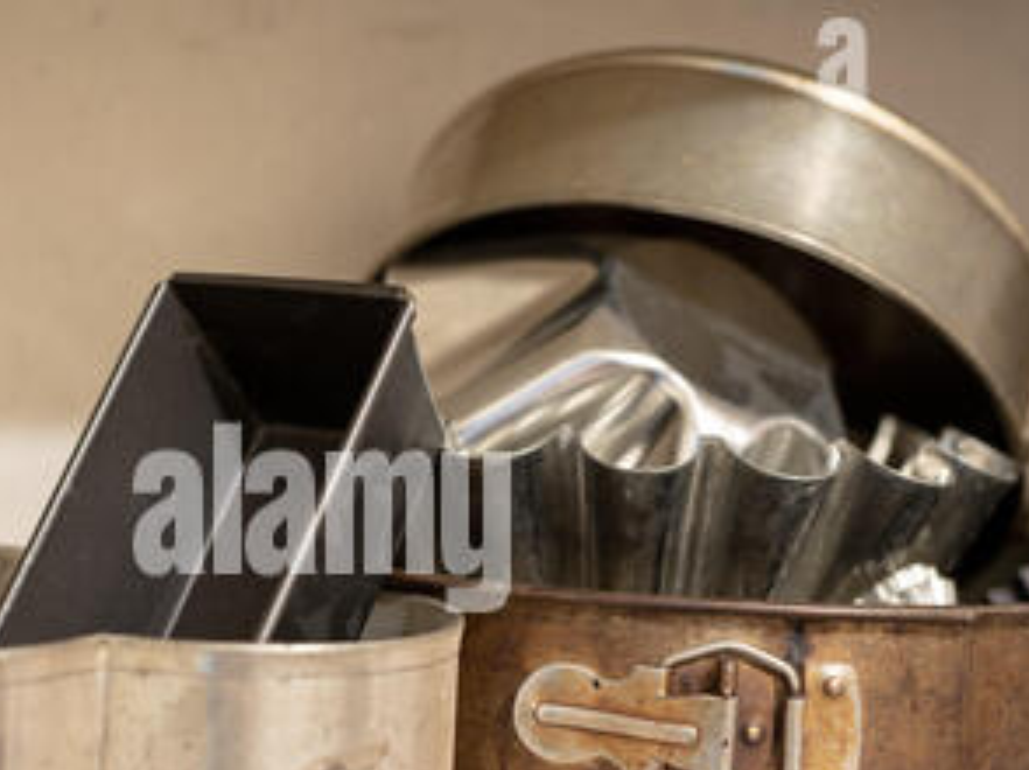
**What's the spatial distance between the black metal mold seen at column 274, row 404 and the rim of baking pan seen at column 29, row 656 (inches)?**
6.8 inches.

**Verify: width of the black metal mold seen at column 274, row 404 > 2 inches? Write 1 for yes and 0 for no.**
1

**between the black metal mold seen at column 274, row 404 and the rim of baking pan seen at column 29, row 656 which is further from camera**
The black metal mold.

